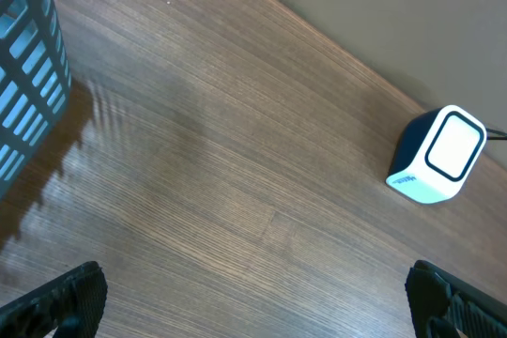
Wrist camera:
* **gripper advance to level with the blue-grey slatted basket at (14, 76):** 13.8 cm
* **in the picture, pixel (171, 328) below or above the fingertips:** below
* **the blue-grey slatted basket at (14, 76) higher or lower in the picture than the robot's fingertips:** higher
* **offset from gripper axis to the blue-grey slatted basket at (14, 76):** left: 16.3 cm and up: 4.0 cm
